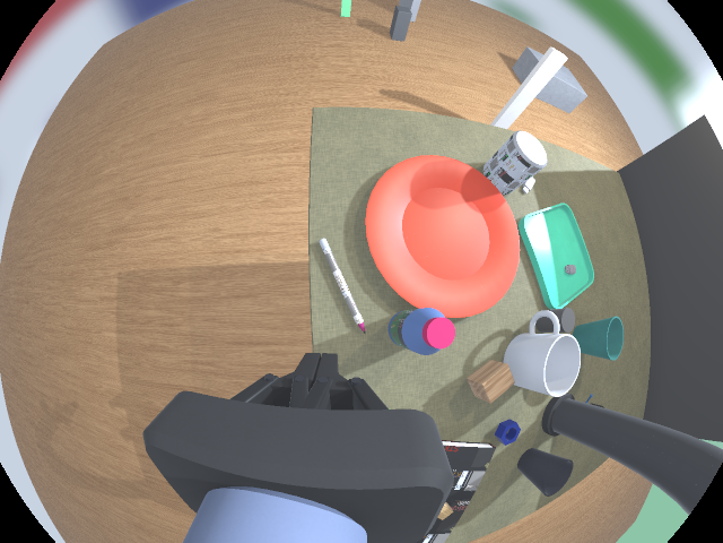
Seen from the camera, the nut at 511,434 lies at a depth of 0.319 metres.
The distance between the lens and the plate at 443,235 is 0.374 metres.
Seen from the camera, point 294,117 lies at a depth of 1.205 metres.
